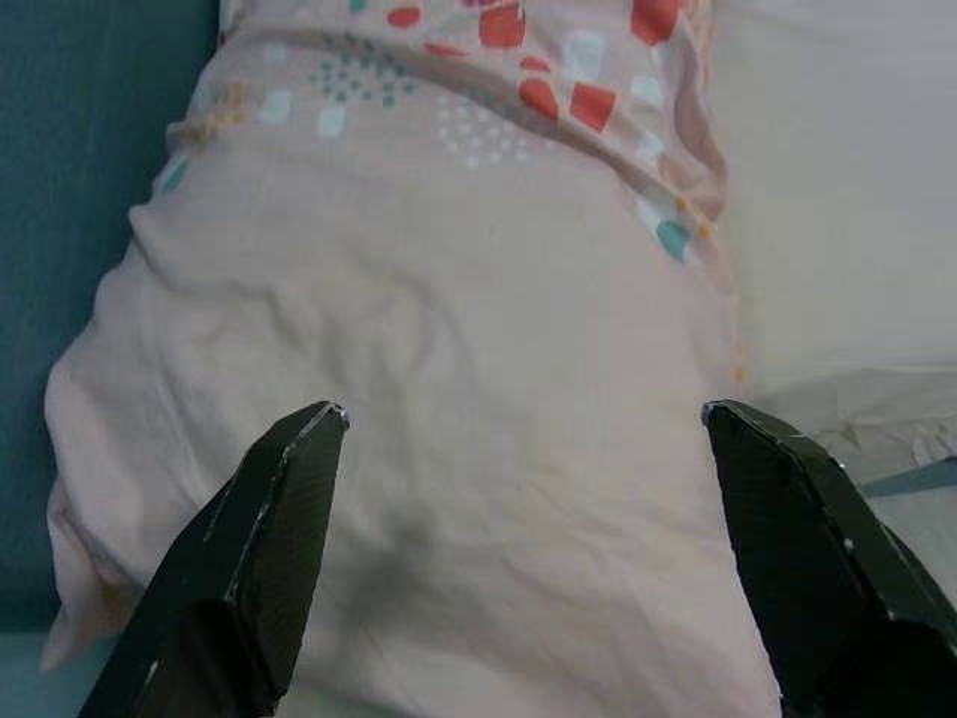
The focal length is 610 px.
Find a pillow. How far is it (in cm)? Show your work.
Position in the image: (426, 216)
Endpoints: (63, 359), (736, 359)
Apparent span = 736 - 63 = 673 px
Physical span ≈ 33.9 cm
Distance from the camera = focal length * physical span / apparent span = 610 * 33.9 / 673 = 30.7 cm
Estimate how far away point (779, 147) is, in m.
0.429
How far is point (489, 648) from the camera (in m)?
0.238
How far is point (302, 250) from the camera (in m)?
0.291
